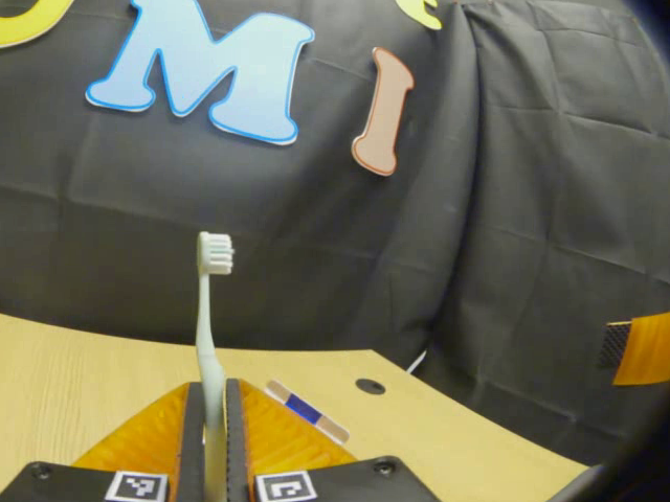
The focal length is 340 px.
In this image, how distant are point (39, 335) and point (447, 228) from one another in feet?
3.295

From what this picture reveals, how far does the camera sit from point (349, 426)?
40.6 cm

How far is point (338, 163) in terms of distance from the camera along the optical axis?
70.7 cm

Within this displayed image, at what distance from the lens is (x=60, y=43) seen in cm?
33.6

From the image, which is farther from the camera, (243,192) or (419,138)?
(419,138)

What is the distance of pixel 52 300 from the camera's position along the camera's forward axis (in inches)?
16.48

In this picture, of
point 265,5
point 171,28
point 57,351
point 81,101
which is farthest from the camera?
point 265,5

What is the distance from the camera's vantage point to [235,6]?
528 mm

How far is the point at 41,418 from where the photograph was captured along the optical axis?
186mm

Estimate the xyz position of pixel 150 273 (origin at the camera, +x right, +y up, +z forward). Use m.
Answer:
(-0.319, -0.049, 0.519)

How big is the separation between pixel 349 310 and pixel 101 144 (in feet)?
2.201

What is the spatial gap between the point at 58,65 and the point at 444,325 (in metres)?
1.207

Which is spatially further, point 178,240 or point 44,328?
point 178,240

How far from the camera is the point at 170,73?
18.96 inches

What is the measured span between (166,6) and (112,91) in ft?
0.859

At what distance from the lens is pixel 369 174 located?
76.4 centimetres

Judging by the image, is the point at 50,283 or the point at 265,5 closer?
the point at 50,283

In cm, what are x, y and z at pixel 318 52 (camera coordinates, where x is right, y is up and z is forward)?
(0.5, 50.4, 64.5)

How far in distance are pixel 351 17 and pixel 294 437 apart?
969 mm

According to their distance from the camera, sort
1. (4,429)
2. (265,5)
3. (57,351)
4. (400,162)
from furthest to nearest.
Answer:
(400,162), (265,5), (57,351), (4,429)

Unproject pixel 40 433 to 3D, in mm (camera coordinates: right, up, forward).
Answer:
(-235, -203, 169)

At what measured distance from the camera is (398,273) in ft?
2.875

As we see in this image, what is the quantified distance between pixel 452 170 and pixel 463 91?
0.335m
